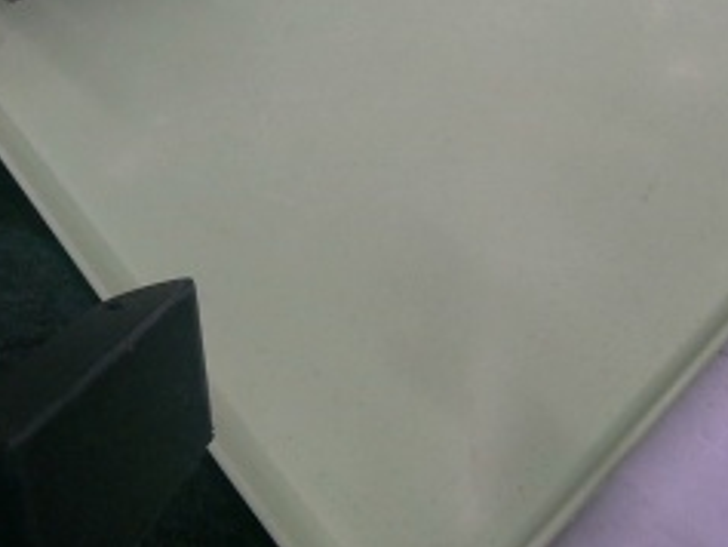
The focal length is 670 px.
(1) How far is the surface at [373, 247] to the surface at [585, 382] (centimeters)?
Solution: roughly 7.9 cm
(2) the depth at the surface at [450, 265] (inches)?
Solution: 7.9 in or so.
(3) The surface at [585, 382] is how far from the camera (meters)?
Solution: The depth is 0.170 m.
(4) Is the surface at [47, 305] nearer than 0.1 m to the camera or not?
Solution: nope
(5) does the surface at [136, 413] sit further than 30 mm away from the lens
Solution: yep
